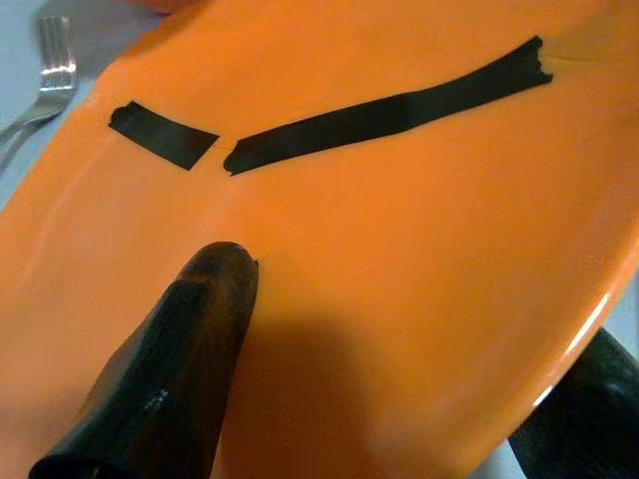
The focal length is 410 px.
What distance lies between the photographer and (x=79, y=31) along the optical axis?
245 mm

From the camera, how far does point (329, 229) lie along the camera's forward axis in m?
0.102

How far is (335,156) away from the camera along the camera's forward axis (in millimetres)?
113

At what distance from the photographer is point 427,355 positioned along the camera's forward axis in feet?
0.242

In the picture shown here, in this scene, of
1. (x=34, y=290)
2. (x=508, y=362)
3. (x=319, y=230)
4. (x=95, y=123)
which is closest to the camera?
(x=508, y=362)

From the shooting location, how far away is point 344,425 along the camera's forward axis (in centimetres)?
7.4

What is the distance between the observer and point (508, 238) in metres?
0.075

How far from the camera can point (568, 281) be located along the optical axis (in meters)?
0.062

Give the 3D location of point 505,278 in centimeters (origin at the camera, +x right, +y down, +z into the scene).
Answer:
(3.3, 0.8, 7.1)

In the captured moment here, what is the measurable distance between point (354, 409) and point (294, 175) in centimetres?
6.6

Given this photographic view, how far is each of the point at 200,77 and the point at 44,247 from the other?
88 mm

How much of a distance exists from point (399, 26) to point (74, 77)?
7.36 inches

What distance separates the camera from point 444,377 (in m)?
0.069

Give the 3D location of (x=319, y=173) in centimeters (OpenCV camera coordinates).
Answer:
(0.0, -1.7, 11.3)

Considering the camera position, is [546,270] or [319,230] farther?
[319,230]

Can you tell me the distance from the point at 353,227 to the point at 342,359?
0.032 metres

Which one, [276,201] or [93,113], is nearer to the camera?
[276,201]

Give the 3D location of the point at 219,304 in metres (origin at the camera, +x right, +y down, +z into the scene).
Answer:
(-0.018, 0.013, 0.073)

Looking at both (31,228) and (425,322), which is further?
(31,228)

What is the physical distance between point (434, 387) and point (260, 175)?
3.14 inches

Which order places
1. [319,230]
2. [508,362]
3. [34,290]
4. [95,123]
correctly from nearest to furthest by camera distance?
[508,362] → [319,230] → [34,290] → [95,123]

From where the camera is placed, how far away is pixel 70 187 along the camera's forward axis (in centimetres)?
15.9

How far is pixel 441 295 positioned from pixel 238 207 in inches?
2.61
